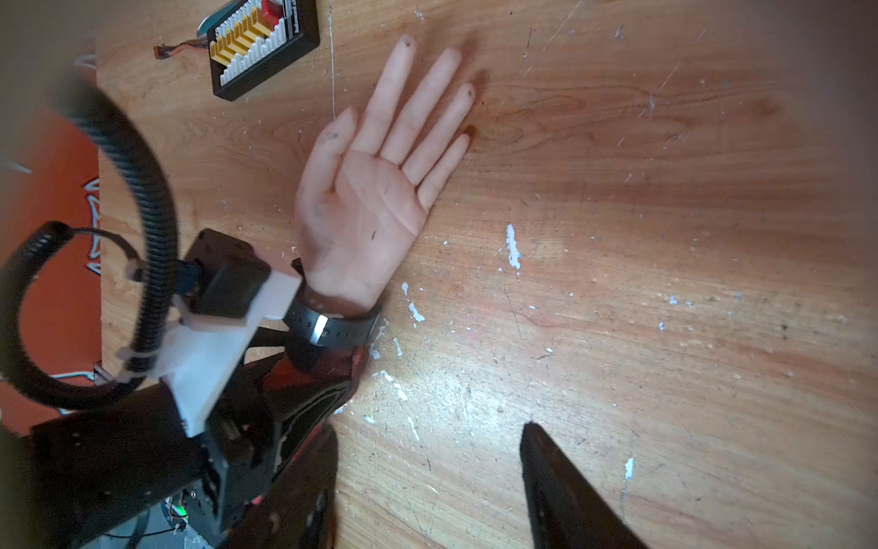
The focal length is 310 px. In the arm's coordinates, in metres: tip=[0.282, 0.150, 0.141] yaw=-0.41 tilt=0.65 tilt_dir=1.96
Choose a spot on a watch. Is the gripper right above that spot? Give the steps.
Watch: at (337, 327)
Going straight down, the gripper lands at: (522, 344)
Gap right in the picture ≈ -0.122 m
Gap up in the picture ≈ 0.006 m
Picture right, in the arm's axes = (cos(yaw), sin(yaw)) = (cos(-0.41), sin(-0.41)) = (0.917, -0.399)
Picture up, in the arm's axes = (-sin(yaw), cos(yaw)) = (0.399, 0.917)
Move = gap right × picture right + gap up × picture up = -0.122 × (0.917, -0.399) + 0.006 × (0.399, 0.917) = (-0.109, 0.054) m
New position = tip + move = (0.282, 0.150) + (-0.109, 0.054) = (0.173, 0.204) m
Distance to move = √((-0.109)² + 0.054²) = 0.122 m
Lined up (within 0.02 m)? 0.122 ≥ 0.02, so no
